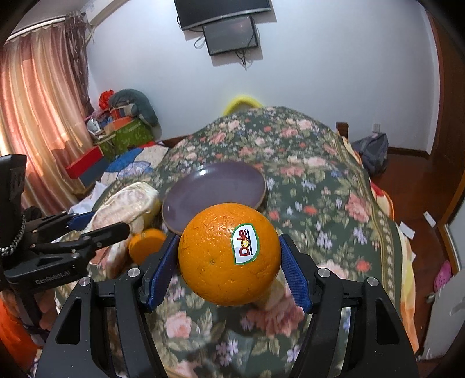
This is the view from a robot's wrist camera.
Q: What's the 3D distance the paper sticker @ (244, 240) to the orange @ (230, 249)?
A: 9 millimeters
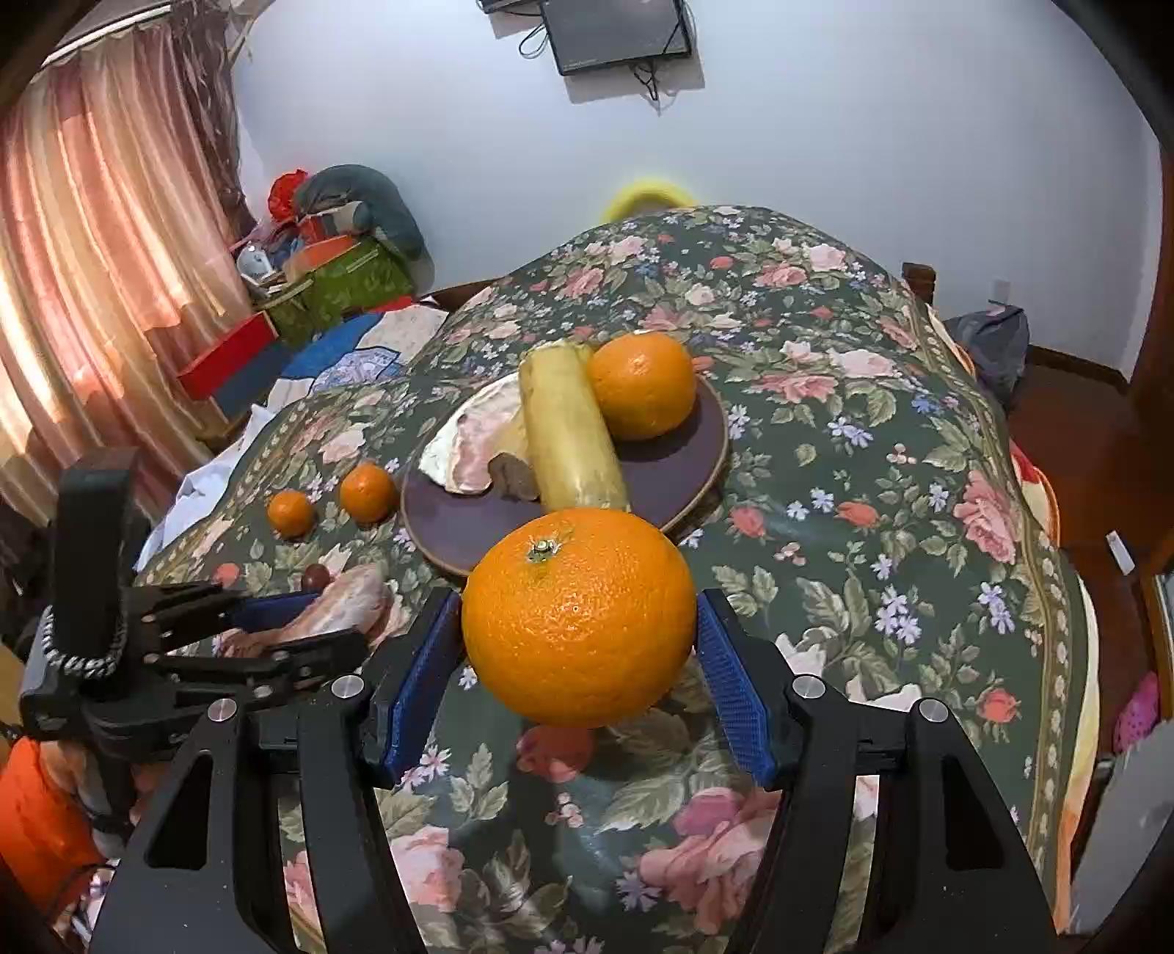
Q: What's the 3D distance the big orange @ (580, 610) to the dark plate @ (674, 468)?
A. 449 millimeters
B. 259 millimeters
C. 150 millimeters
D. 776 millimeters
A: C
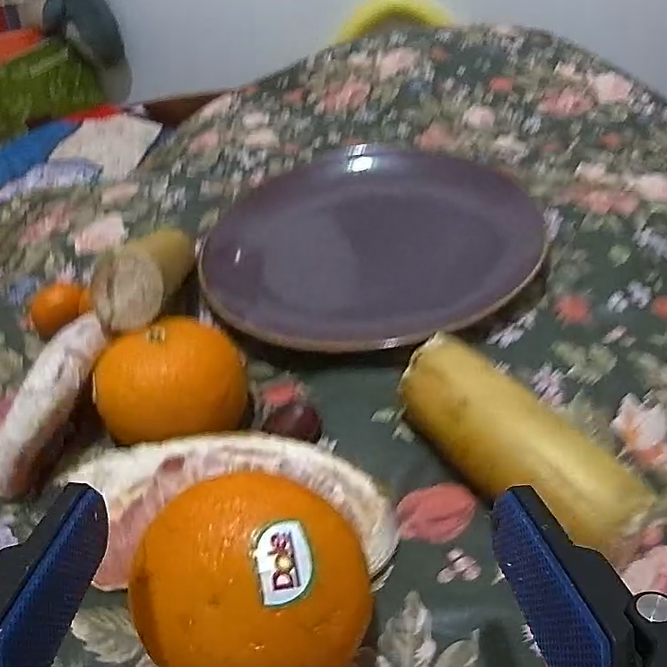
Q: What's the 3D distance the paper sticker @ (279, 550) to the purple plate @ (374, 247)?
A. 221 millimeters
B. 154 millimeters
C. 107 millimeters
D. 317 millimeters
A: A
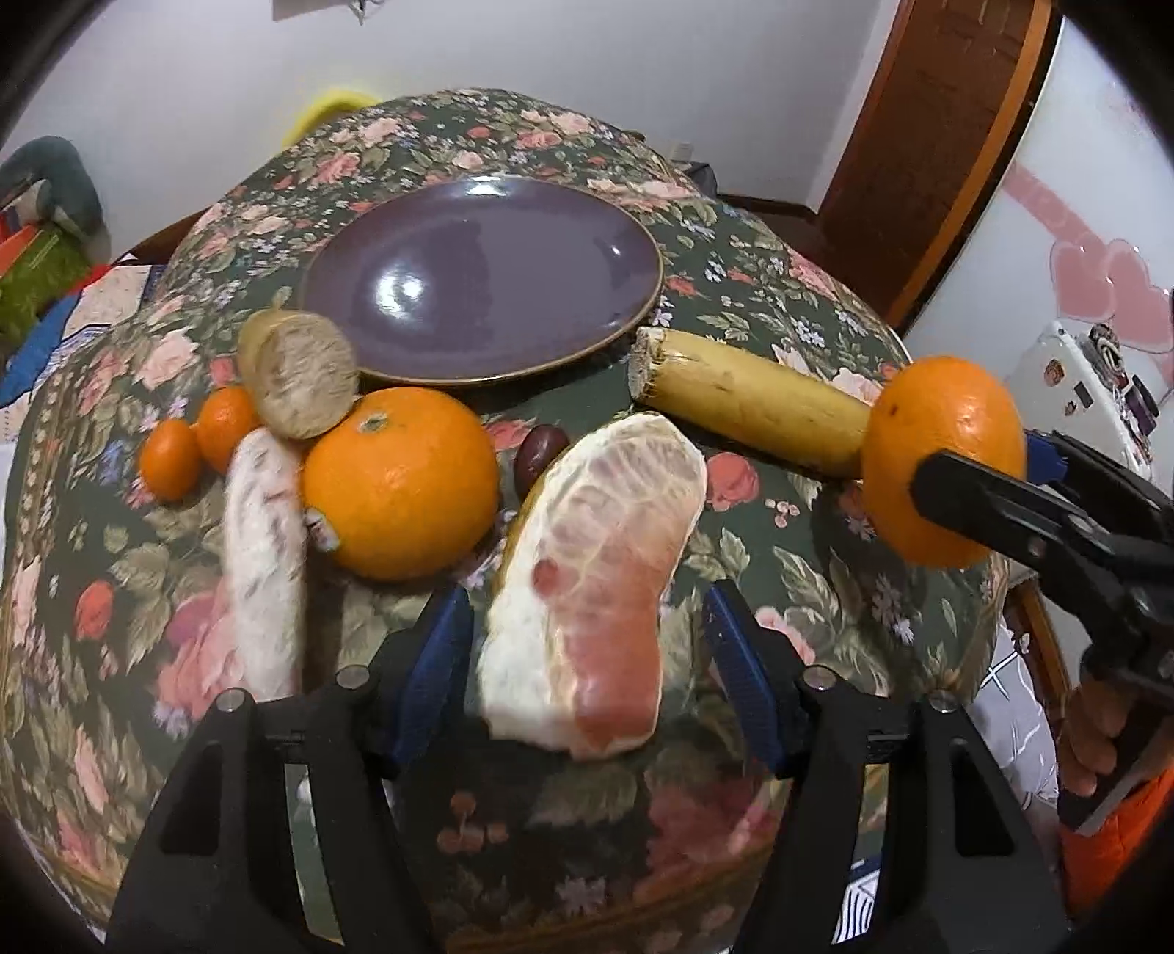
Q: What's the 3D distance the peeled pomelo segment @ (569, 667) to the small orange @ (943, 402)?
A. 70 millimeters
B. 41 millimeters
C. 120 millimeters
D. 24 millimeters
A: C
